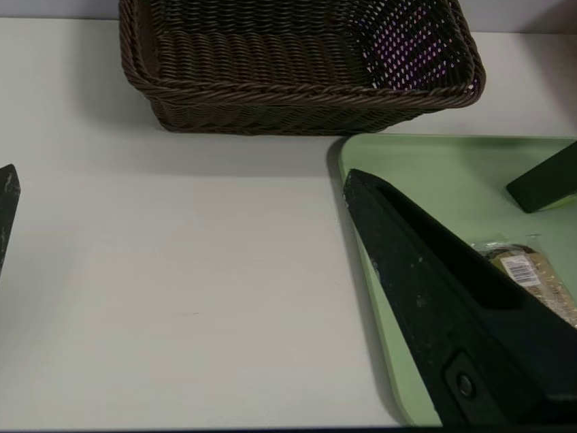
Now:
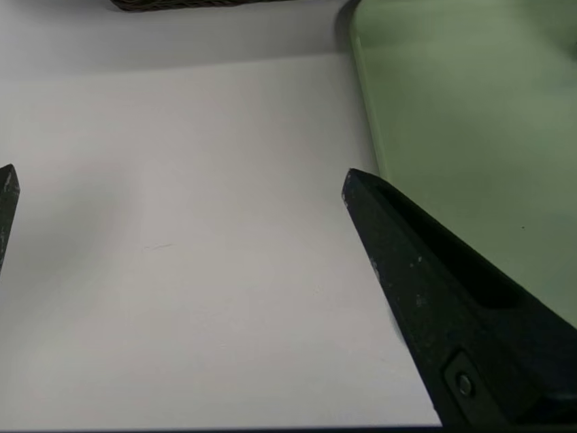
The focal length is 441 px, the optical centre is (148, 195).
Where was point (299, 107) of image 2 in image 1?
[300, 215]
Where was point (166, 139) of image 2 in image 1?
[197, 230]
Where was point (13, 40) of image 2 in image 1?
[81, 143]
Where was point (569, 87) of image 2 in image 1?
[501, 218]
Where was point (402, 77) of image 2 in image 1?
hidden
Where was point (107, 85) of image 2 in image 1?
[152, 184]
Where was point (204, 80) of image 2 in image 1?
[228, 188]
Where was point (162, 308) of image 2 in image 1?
[189, 366]
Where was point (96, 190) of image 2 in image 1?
[140, 264]
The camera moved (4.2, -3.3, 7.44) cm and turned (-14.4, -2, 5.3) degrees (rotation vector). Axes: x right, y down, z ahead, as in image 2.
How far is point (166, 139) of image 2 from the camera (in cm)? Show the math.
In image 1: (197, 230)
Lens distortion: small
Without the rotation = (197, 230) rotated by (14.4, 2, -5.3) degrees = (211, 113)
Parallax in x = 211 - 166 = 45 px
Pixels from centre = 211 - 148 = 63 px
Depth = (focal length · move right - pixels from centre · move ahead) / parallax = (441 · 4.2 - 63 · 7.44) / 45 = (1852.2 - 468.72) / 45 = 1383.48 / 45 = 30.7 cm
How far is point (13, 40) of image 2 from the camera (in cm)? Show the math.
In image 1: (81, 143)
Lens distortion: small
Without the rotation = (81, 143) rotated by (14.4, 2, -5.3) degrees = (83, 32)
Parallax in x = 83 - 13 = 70 px
Pixels from centre = 83 - 148 = -65 px
Depth = (focal length · move right - pixels from centre · move ahead) / parallax = (441 · 4.2 - (-65) · 7.44) / 70 = (1852.2 - (-483.6)) / 70 = 2335.8 / 70 = 33.4 cm
